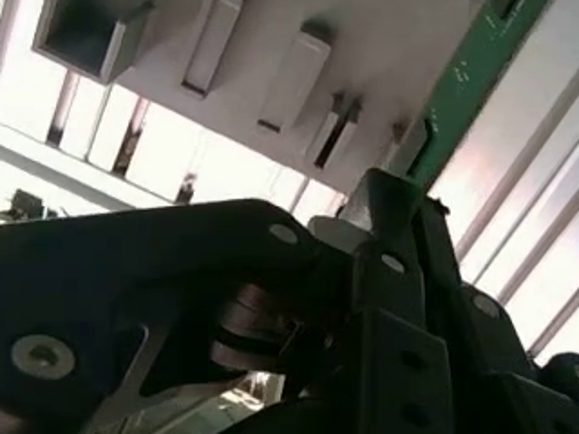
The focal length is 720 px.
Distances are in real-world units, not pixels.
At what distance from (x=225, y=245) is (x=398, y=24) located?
0.275 meters

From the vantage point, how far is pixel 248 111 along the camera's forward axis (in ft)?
1.271

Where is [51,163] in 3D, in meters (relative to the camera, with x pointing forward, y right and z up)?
(0.429, -0.137, 0.030)

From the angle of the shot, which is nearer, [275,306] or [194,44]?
[275,306]

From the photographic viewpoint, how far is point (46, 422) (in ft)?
0.232

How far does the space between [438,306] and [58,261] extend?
0.069 meters

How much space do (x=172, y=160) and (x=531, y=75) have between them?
202 millimetres

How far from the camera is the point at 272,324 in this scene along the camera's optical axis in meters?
0.116

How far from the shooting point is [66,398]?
7.3cm

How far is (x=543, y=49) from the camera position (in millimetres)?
358

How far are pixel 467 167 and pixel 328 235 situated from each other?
0.276 meters

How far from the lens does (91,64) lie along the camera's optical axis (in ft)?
1.155

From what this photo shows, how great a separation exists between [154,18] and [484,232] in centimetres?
21.4

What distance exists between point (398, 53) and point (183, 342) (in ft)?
0.928

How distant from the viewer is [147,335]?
3.90 inches

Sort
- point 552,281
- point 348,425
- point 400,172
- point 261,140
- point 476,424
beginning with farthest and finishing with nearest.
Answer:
point 552,281, point 261,140, point 400,172, point 476,424, point 348,425

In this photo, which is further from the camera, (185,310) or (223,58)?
(223,58)

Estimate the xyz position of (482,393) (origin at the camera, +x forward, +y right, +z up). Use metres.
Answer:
(0.104, 0.029, -0.026)

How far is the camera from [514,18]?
0.153 meters

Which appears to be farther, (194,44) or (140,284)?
(194,44)

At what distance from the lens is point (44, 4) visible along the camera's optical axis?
33.6 cm

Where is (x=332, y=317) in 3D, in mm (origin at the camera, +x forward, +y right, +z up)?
(117, 7, -17)

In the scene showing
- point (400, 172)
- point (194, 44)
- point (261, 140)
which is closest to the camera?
point (400, 172)
